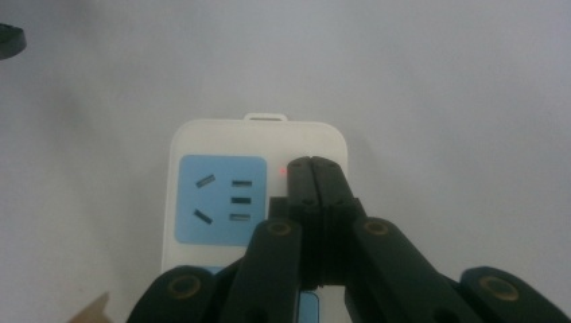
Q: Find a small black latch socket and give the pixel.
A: Not in view
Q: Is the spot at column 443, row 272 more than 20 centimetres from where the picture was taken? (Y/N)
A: N
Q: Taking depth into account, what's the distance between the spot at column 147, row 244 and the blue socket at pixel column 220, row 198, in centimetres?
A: 5.6
